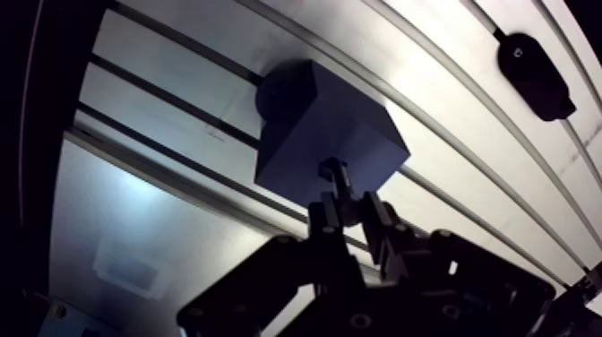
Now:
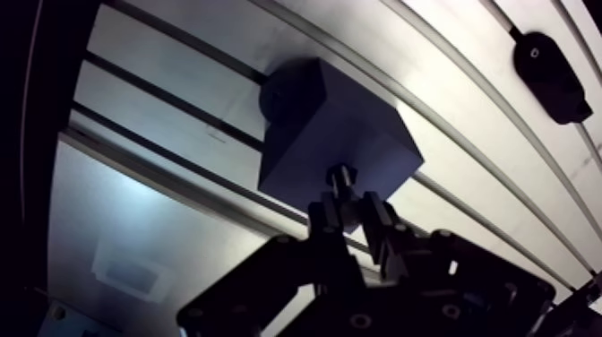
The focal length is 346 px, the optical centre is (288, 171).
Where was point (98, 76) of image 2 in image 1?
[103, 78]
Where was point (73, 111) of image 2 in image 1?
[78, 111]
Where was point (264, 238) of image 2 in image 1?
[263, 236]
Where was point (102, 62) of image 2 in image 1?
[106, 64]
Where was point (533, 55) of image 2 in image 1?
[516, 54]
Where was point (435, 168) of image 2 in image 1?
[424, 165]
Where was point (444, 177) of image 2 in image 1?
[433, 173]
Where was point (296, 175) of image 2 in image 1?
[290, 168]
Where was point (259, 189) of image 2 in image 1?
[255, 184]
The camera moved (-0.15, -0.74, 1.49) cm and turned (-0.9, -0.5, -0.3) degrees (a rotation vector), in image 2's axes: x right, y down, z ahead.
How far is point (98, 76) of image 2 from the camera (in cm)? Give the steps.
In image 1: (103, 78)
Lens distortion: too large to triangulate
Depth by eye ≈ 23.8 cm
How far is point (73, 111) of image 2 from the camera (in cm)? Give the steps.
In image 1: (78, 111)
Lens distortion: too large to triangulate
Depth by eye ≈ 25.7 cm
